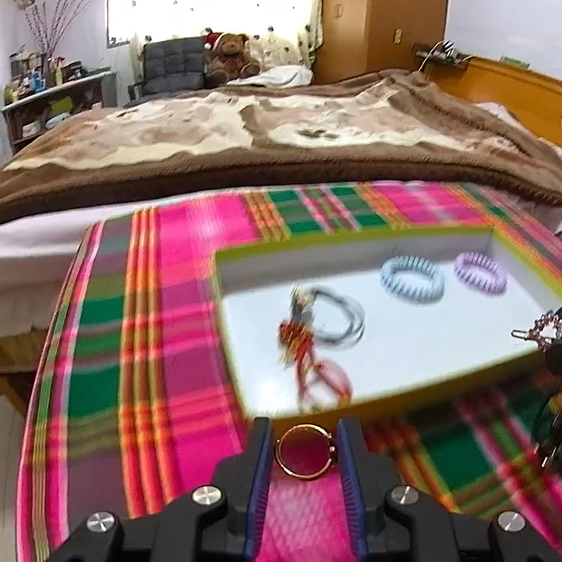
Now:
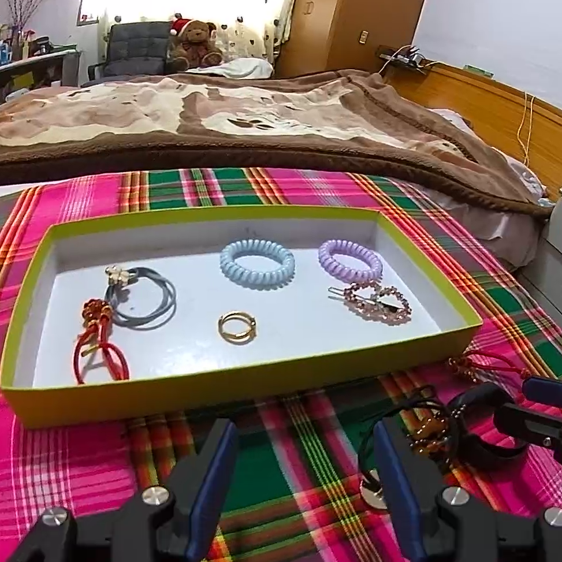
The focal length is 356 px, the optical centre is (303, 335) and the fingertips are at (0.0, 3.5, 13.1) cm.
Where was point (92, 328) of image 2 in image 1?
[302, 349]
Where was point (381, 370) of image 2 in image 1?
[530, 367]
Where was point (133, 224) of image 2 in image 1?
[296, 246]
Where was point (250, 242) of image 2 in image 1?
[402, 259]
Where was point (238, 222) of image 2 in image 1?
[387, 241]
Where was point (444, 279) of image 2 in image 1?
[555, 284]
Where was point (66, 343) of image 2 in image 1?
[268, 366]
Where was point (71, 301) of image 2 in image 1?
[253, 326]
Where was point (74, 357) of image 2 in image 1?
[299, 378]
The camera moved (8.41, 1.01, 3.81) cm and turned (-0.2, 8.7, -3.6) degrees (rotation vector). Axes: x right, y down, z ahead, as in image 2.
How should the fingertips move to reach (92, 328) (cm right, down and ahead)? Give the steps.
Same point in image 1: (302, 349)
Lens distortion: too large to triangulate
Depth ≈ 17.4 cm
Right of the camera ≈ -11.8 cm
Down from the camera ≈ -0.4 cm
Offset = (right, down, depth) − fingertips = (-11.8, -0.4, 17.4) − (0.0, 3.5, 13.1) = (-11.8, -3.9, 4.3) cm
Between the fingers? no
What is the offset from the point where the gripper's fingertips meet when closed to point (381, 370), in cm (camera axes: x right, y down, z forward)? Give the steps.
Same point in image 1: (530, 367)
Lens distortion: too large to triangulate
Depth ≈ 20.6 cm
Right of the camera = (x − centre x) × depth / focal length = (381 − 303) × 20.6 / 356 = 4.5 cm
Down from the camera = (y − centre y) × depth / focal length = (370 − 335) × 20.6 / 356 = 2.0 cm
Offset = (right, down, depth) − fingertips = (4.5, 2.0, 20.6) − (0.0, 3.5, 13.1) = (4.5, -1.5, 7.5) cm
Between the fingers? no
